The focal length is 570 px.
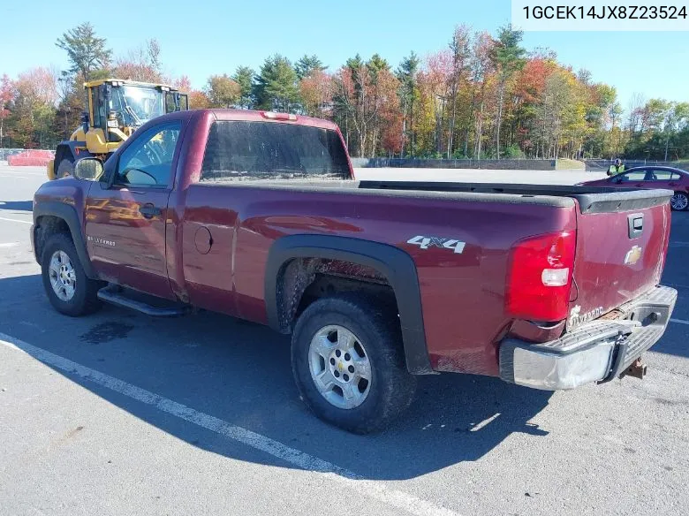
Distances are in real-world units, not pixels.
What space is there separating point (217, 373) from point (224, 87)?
79384 millimetres

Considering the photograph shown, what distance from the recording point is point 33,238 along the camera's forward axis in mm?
6244

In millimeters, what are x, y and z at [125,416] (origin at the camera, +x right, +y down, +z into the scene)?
(-1445, 1048, 3747)

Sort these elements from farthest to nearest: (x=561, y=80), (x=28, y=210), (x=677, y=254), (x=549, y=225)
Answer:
(x=561, y=80) > (x=28, y=210) > (x=677, y=254) > (x=549, y=225)

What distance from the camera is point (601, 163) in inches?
2682

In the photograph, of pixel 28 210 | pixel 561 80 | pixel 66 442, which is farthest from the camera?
pixel 561 80

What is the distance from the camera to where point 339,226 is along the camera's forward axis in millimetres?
3370

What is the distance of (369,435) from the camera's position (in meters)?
3.52

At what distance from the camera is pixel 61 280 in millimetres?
5925

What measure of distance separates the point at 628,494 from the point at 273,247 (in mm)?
2454

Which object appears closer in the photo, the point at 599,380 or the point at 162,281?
the point at 599,380

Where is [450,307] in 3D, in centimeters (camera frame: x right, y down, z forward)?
(56, 26, 300)

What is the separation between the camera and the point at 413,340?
125 inches

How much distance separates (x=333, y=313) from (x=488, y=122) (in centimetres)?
7907

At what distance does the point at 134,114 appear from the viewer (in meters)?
15.1

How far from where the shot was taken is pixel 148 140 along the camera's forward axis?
191 inches

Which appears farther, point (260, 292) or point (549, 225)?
point (260, 292)

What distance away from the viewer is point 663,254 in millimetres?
4097

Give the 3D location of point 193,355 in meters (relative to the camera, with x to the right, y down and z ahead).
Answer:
(-1.31, 0.84, 4.89)

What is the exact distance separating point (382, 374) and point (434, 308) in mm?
558

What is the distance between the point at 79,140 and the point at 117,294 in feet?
37.1

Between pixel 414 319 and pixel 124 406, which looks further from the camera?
pixel 124 406

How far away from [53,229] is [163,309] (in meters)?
2.16
